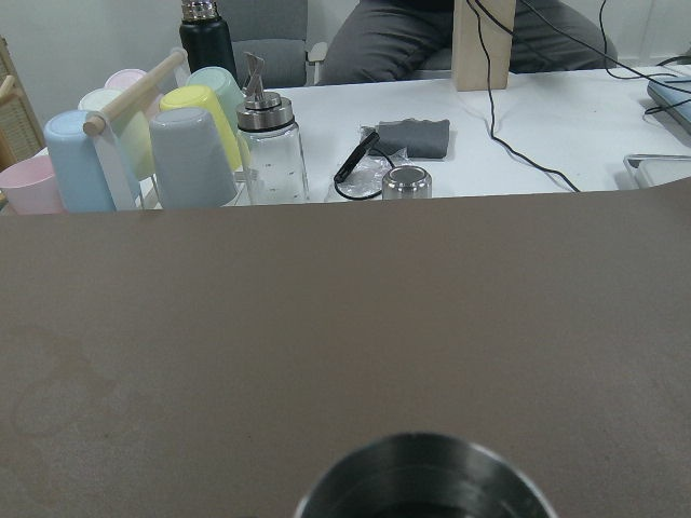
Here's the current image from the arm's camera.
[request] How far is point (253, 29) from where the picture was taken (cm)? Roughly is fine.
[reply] 191 cm
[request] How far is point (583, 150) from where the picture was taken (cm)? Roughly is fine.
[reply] 71 cm
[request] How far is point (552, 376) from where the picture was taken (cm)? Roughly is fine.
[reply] 26 cm
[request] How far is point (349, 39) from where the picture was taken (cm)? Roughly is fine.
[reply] 110 cm
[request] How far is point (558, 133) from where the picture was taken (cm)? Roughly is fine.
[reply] 76 cm
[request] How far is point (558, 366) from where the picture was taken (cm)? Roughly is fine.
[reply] 26 cm
